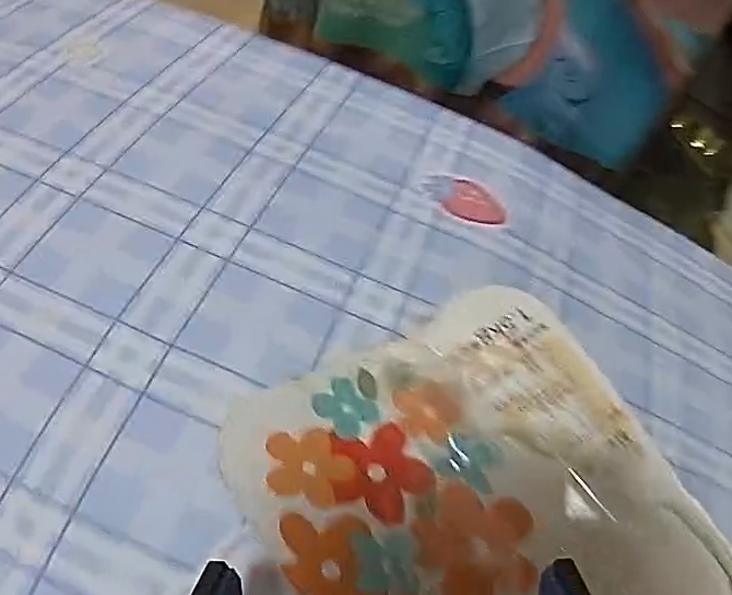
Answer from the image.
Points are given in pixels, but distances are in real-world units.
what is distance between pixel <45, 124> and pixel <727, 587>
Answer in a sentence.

The actual distance between pixel <45, 124> and pixel <727, 587> is close to 26.3 cm.

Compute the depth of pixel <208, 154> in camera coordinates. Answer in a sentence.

From the look of it, pixel <208, 154> is 21.8 cm from the camera.

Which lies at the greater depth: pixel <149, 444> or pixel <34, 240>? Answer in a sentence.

Given pixel <149, 444> and pixel <34, 240>, the farther one from the lens is pixel <34, 240>.

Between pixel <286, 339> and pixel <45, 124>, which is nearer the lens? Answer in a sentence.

Weighing pixel <45, 124> against pixel <286, 339> for camera distance, the nearer is pixel <286, 339>.

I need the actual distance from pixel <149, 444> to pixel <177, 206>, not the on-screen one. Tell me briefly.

Straight-line distance, pixel <149, 444> to pixel <177, 206>: 8.1 cm.

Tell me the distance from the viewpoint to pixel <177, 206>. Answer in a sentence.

From the viewpoint of this photo, pixel <177, 206> is 19.9 cm away.

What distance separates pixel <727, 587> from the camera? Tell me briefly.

Pixel <727, 587> has a depth from the camera of 16.3 cm.

